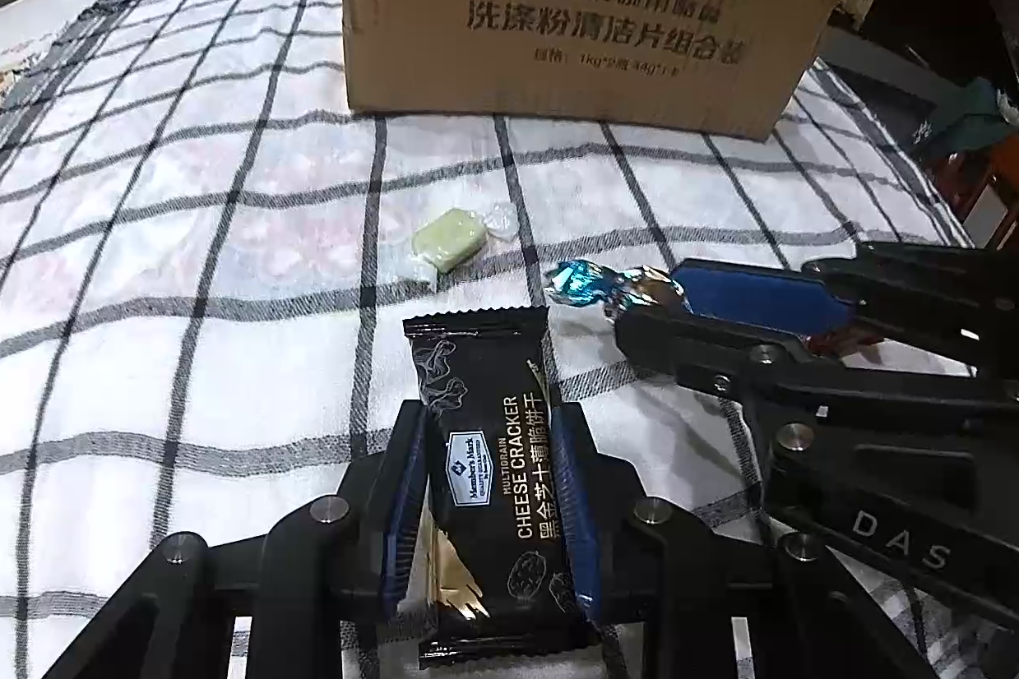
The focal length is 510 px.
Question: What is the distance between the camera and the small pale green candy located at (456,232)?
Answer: 17.5 cm

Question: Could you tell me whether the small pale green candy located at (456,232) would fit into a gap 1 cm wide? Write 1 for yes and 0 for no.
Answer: 0

